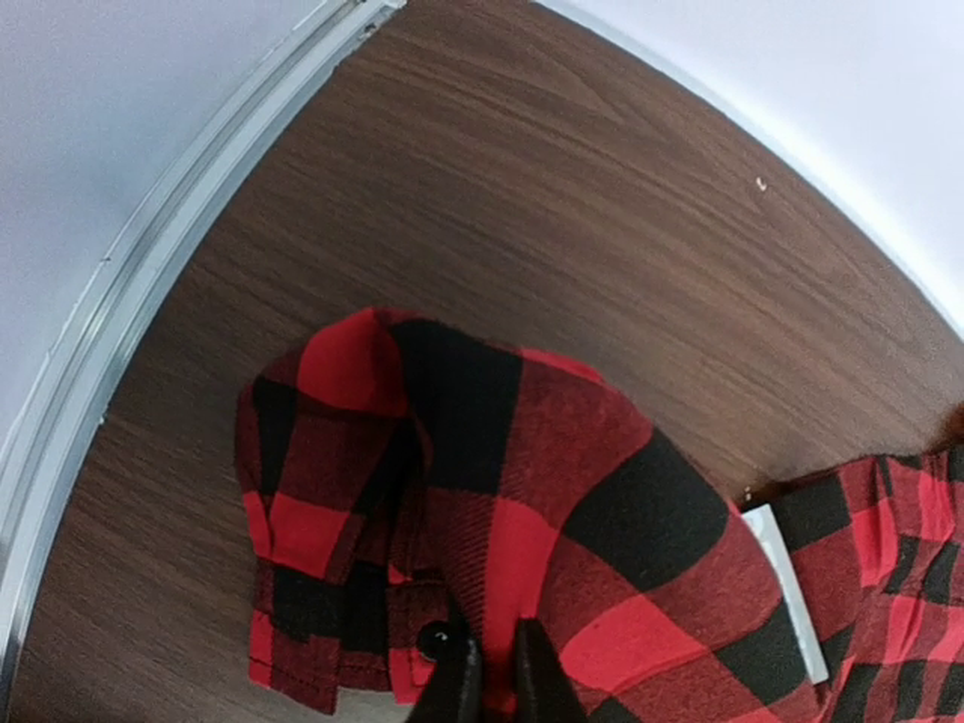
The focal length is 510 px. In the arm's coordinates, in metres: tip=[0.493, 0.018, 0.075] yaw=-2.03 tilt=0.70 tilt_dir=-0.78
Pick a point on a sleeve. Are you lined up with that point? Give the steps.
Sleeve: pixel (497, 497)
Where the gripper would land, going straight down: (500, 639)
Error right in the image ≈ -0.001 m
Error up in the image ≈ 0.030 m
Image right, in the arm's axes = (cos(yaw), sin(yaw)) = (cos(-2.03), sin(-2.03)) = (-0.443, -0.896)
Image up, in the arm's axes = (-sin(yaw), cos(yaw)) = (0.896, -0.443)
Move = error right × image right + error up × image up = -0.001 × (-0.443, -0.896) + 0.030 × (0.896, -0.443) = (0.027, -0.012) m
New position = tip + move = (0.493, 0.018) + (0.027, -0.012) = (0.520, 0.006) m
Length of the move = √(0.027² + (-0.012)²) = 0.030 m
Lined up (within 0.02 m)? 0.030 ≥ 0.02, so no
